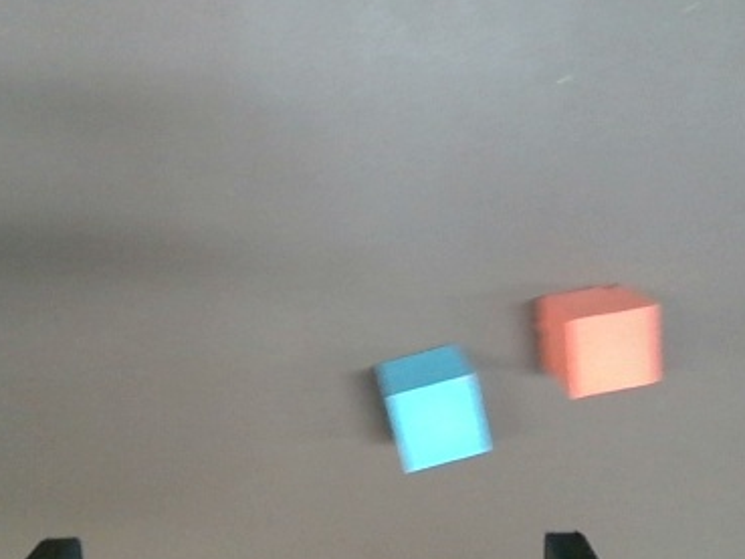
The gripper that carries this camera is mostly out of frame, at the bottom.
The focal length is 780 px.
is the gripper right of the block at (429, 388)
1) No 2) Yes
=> 1
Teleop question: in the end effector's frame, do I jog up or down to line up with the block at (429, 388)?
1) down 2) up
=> 1
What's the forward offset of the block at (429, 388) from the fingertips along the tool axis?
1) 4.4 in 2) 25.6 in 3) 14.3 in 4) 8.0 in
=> 3
